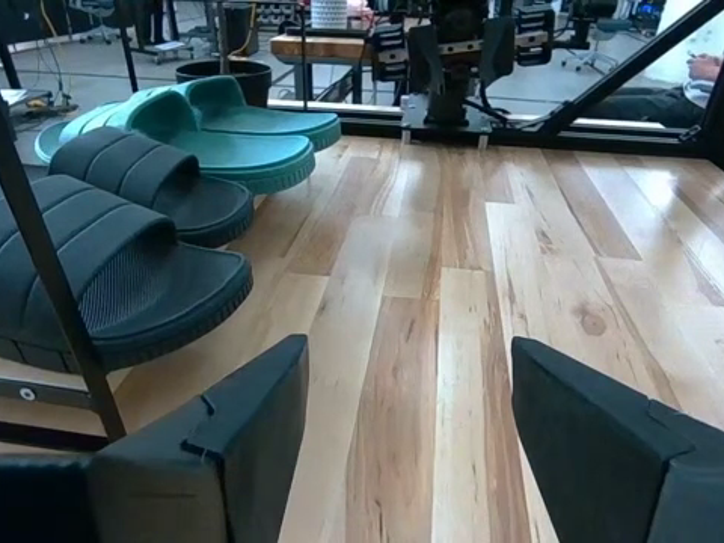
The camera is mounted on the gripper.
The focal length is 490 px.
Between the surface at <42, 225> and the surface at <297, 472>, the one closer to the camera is the surface at <42, 225>.
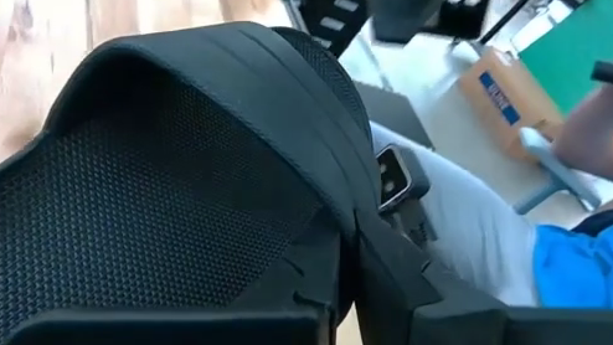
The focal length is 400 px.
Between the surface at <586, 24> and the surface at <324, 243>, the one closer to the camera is the surface at <324, 243>.
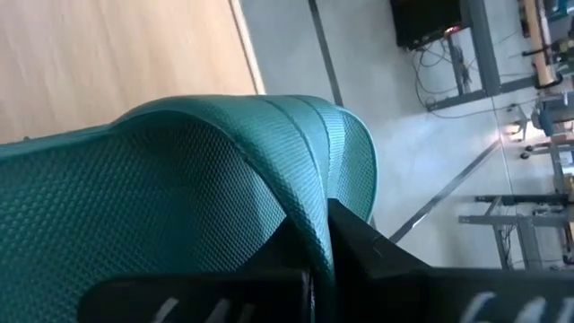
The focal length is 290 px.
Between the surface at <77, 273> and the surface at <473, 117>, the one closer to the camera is the surface at <77, 273>.
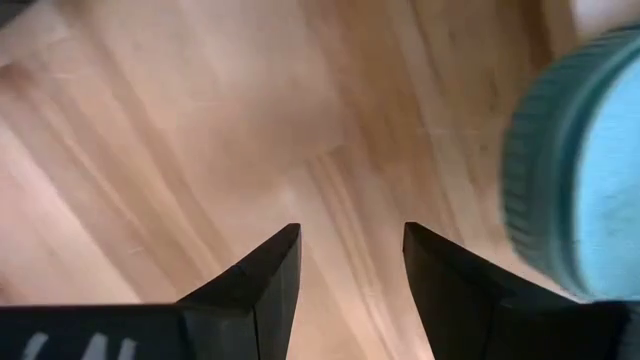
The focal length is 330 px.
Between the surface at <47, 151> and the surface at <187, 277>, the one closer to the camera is the surface at <47, 151>.
